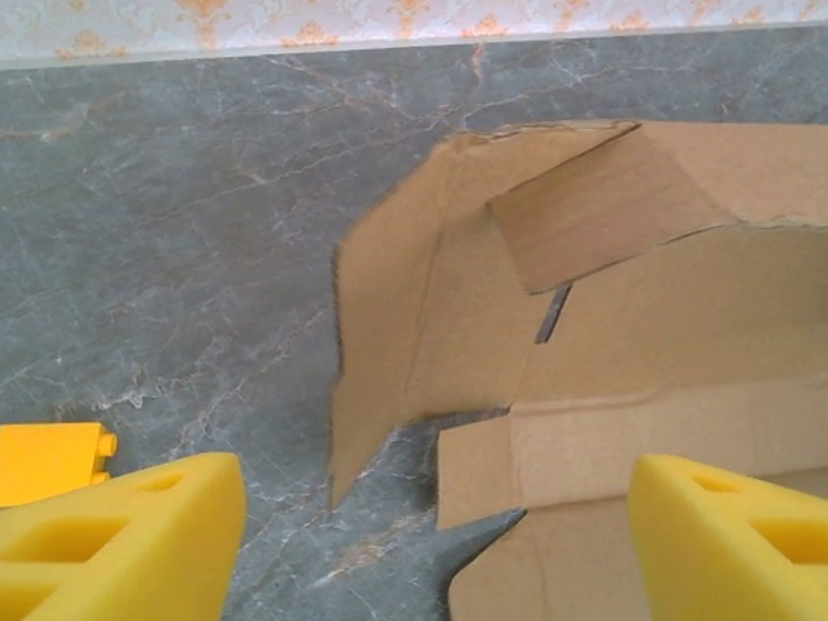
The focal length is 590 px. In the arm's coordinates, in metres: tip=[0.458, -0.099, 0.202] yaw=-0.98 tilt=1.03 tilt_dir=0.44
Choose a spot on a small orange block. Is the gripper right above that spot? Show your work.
Small orange block: at (42, 459)
Going straight down, the gripper lands at: (331, 575)
Error right in the image ≈ -0.121 m
Error up in the image ≈ 0.038 m
Image right, in the arm's axes = (cos(yaw), sin(yaw)) = (cos(-0.98), sin(-0.98)) = (0.557, -0.830)
Image up, in the arm's axes = (-sin(yaw), cos(yaw)) = (0.830, 0.557)
Move = error right × image right + error up × image up = -0.121 × (0.557, -0.830) + 0.038 × (0.830, 0.557) = (-0.036, 0.122) m
Goal = tip + move = (0.458, -0.099) + (-0.036, 0.122) = (0.422, 0.023) m
Distance to move = √((-0.036)² + 0.122²) = 0.127 m
Lined up (within 0.02 m)? 0.127 ≥ 0.02, so no
